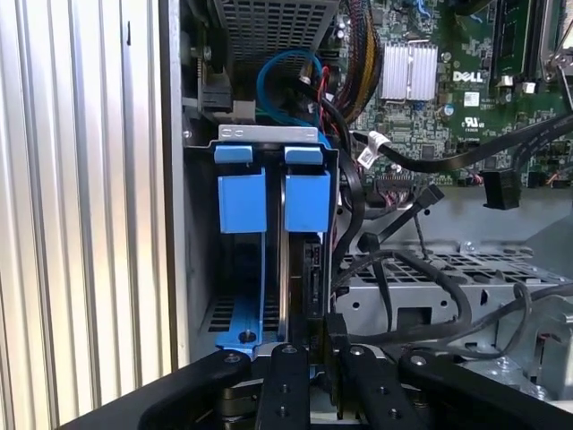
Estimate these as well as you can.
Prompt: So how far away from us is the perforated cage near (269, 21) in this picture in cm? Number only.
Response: 17

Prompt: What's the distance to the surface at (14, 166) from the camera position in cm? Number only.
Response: 29

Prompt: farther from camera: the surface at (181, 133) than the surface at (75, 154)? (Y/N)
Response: N.

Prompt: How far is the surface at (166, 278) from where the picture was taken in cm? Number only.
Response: 32

